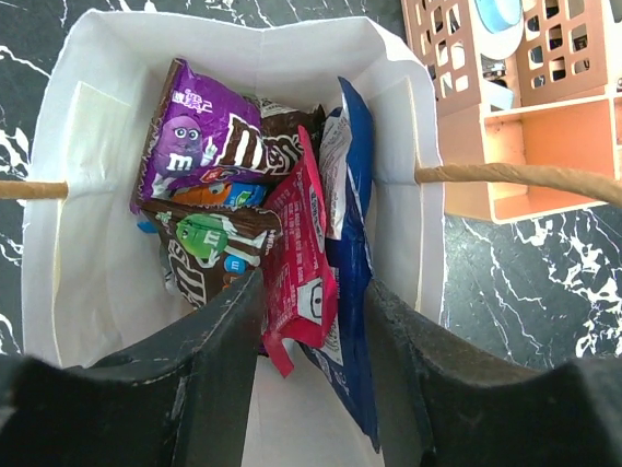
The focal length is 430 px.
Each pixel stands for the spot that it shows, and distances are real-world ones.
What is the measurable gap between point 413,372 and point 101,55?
0.110 m

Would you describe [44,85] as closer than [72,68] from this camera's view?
No

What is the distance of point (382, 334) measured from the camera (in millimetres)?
104

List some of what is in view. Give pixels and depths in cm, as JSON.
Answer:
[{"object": "paper bag", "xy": [84, 205], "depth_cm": 13.4}, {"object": "purple packet", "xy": [199, 128], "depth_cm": 16.2}, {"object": "pink-red packet", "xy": [303, 259], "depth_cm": 17.0}]

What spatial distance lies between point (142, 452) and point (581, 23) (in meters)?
0.316

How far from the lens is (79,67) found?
11.0 cm

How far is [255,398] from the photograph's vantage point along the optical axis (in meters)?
0.200

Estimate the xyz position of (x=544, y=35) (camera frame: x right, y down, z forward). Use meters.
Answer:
(0.160, -0.135, 0.286)

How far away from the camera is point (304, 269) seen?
6.68 inches

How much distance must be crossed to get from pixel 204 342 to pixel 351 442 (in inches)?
4.28

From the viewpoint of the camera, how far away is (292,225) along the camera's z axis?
17.7 cm

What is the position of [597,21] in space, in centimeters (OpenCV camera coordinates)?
(16.8, -12.4, 24.4)

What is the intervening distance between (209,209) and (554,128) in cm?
25.0

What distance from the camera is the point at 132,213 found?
182mm

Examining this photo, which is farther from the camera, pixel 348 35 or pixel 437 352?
pixel 348 35

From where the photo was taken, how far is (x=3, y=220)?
0.295 metres

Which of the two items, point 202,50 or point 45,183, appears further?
point 202,50

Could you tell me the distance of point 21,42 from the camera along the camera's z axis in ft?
0.929
